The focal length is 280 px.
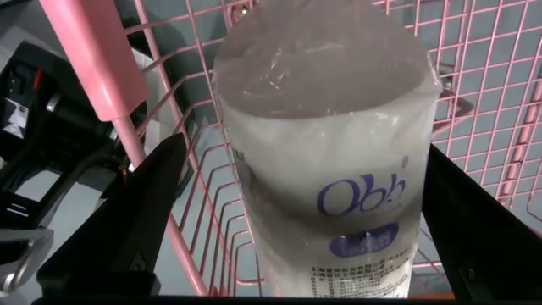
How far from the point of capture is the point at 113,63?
0.407 ft

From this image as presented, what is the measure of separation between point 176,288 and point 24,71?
3.306 ft

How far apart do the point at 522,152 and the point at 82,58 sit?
463 millimetres

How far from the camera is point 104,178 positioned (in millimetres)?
864

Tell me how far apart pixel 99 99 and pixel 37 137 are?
75.5 cm

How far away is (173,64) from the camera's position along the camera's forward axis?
738mm

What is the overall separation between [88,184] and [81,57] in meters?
0.93

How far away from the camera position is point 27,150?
0.69 metres

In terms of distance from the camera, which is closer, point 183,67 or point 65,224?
point 183,67

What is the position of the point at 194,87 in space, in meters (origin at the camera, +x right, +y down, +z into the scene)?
(-0.211, -0.189, 0.806)

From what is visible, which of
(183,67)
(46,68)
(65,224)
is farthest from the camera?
(65,224)

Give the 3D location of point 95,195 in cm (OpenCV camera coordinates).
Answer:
(-59.1, 14.4, 96.0)

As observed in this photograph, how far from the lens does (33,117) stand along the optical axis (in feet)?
2.21

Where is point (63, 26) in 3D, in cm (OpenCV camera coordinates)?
(-8.0, -5.0, 11.0)

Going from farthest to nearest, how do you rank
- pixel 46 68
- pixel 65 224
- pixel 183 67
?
pixel 65 224 → pixel 183 67 → pixel 46 68

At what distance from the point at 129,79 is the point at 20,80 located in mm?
699

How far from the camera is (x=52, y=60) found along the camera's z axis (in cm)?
59.2

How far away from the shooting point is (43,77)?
2.024 ft

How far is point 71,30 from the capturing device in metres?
0.11

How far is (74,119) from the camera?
663 mm

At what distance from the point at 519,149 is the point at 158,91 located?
63.0cm
